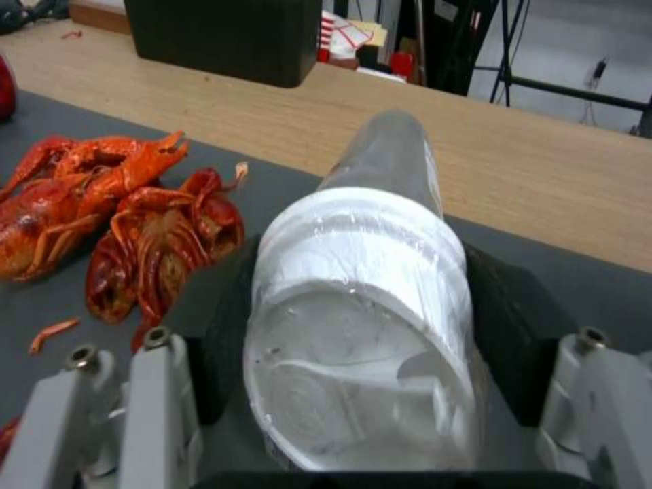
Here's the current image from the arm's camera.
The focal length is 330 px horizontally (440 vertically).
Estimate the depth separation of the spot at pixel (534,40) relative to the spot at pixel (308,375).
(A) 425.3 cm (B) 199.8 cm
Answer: B
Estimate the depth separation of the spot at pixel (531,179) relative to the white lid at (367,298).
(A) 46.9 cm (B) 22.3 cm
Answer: B
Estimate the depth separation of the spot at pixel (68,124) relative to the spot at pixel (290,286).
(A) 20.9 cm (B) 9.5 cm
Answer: A
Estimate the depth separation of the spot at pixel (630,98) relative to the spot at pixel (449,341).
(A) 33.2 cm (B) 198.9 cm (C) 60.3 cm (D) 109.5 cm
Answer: B
